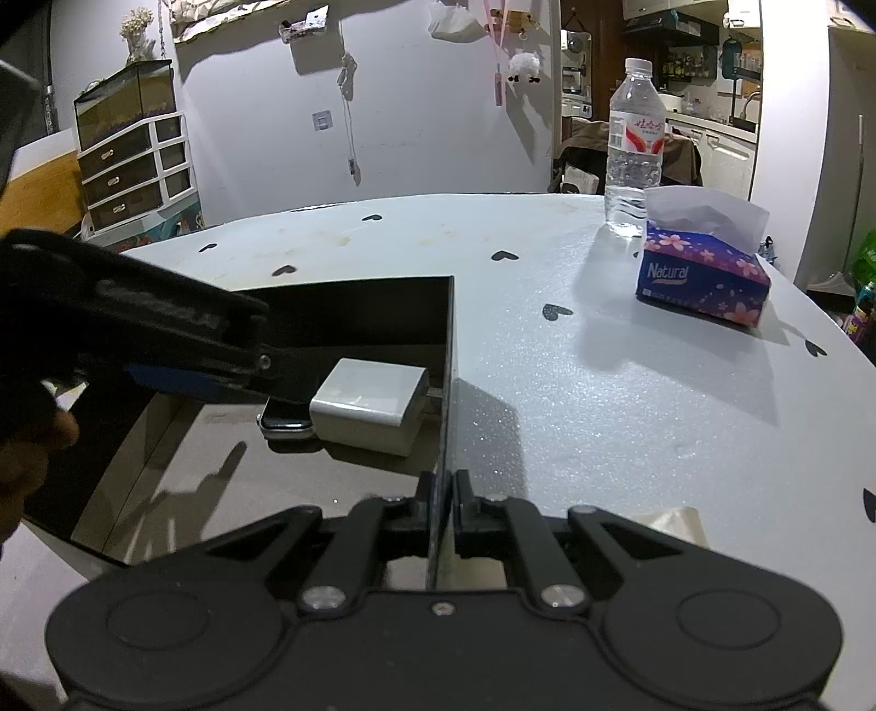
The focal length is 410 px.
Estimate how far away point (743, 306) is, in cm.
26.7
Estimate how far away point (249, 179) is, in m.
1.053
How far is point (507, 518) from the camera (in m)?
0.084
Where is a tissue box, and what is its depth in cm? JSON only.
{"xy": [704, 274], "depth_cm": 27.3}
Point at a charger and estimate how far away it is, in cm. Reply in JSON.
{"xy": [373, 405], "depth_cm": 19.2}
